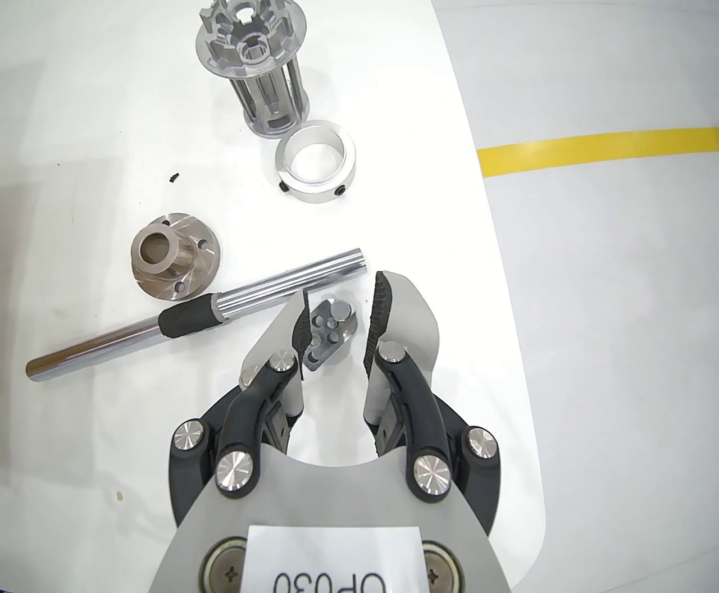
[request] What is the depth value of the grey slotted hub seen at column 253, row 62? No need to be exact. Use a full sentence.
[reply] The distance from the camera to the grey slotted hub seen at column 253, row 62 is 127 mm.
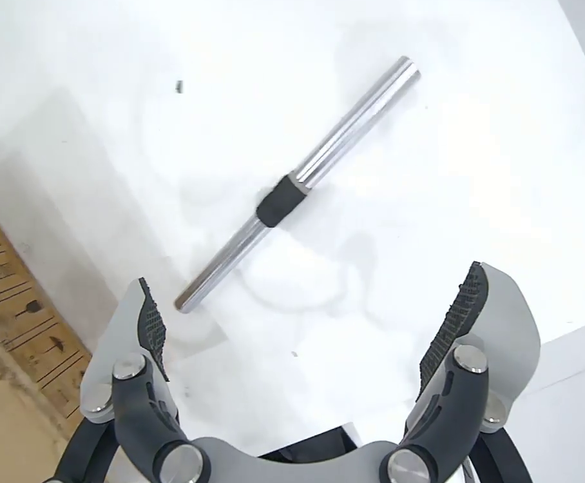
[request] What is the depth value of the metal rod seen at column 303, row 182? No need to be exact. Use a full sentence.
[reply] The distance from the camera to the metal rod seen at column 303, row 182 is 198 mm.
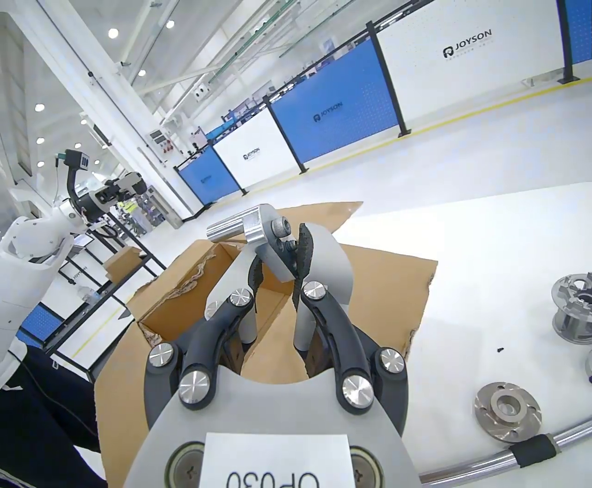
[request] What is the depth value of the metal flange seen at column 507, row 409? No need to be exact. Use a full sentence.
[reply] The distance from the camera to the metal flange seen at column 507, row 409 is 184 mm.
